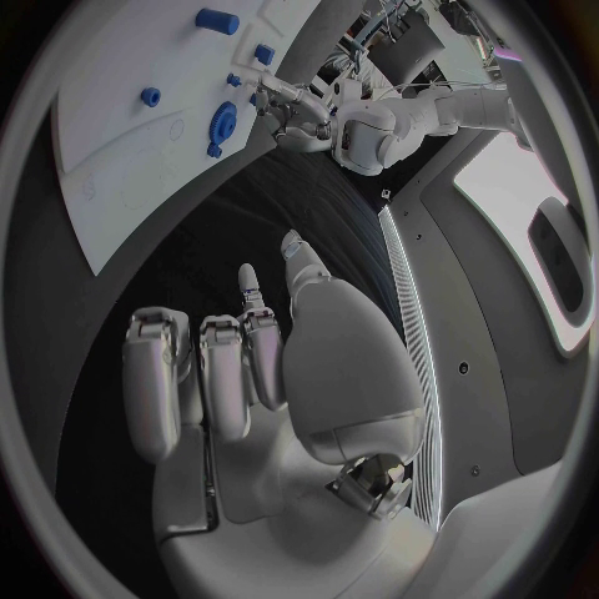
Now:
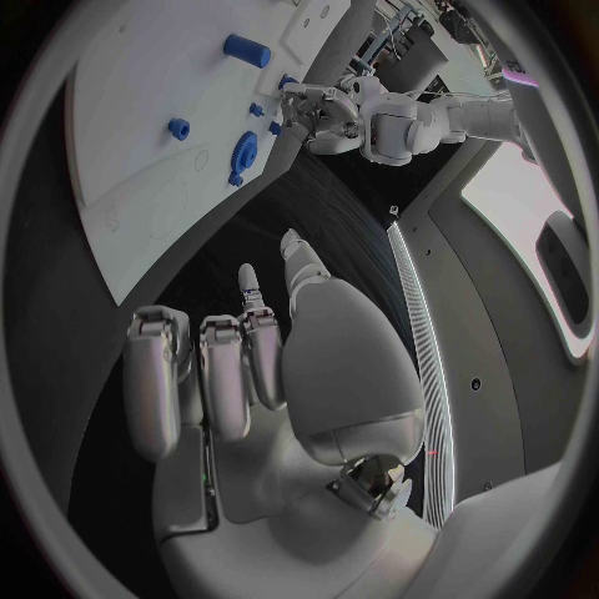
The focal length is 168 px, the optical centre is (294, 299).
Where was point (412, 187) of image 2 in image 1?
[405, 173]
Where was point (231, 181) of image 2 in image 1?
[210, 152]
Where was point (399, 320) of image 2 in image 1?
[389, 304]
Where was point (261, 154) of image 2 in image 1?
[241, 126]
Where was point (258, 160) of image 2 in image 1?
[238, 132]
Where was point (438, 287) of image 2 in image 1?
[428, 272]
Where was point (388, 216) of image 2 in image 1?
[380, 200]
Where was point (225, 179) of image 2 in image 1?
[203, 149]
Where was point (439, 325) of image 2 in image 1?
[428, 309]
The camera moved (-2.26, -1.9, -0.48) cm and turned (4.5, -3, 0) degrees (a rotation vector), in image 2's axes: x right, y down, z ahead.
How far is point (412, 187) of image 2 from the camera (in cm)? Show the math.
Match in image 1: (405, 173)
Lens distortion: too large to triangulate
Depth by eye ≈ 226.4 cm
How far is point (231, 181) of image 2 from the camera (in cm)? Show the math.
Match in image 1: (210, 152)
Lens distortion: too large to triangulate
Depth by eye ≈ 24.9 cm
